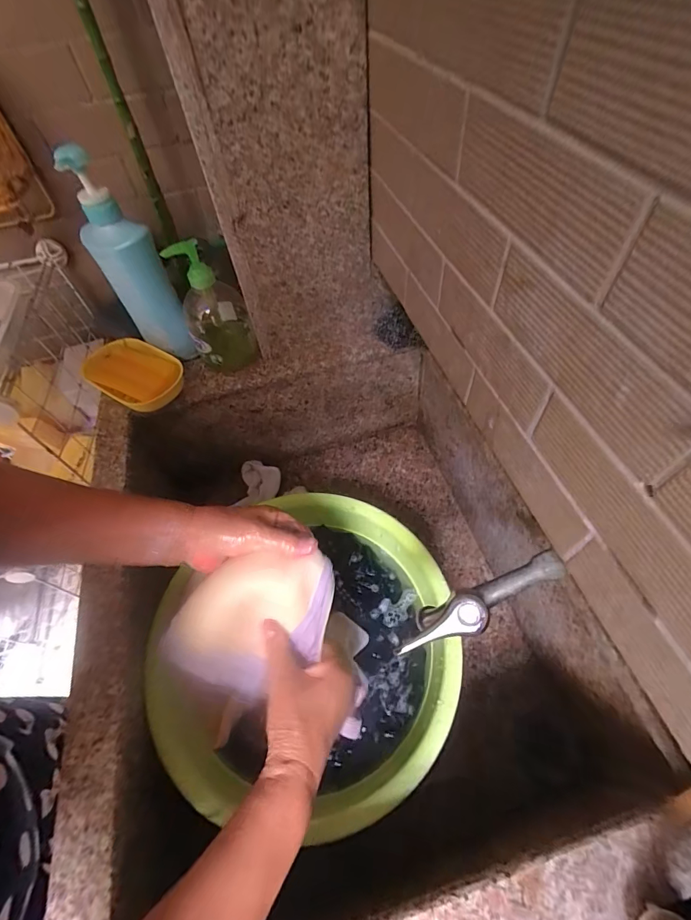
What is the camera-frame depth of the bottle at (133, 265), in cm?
46.9
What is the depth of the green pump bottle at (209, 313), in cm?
51.2
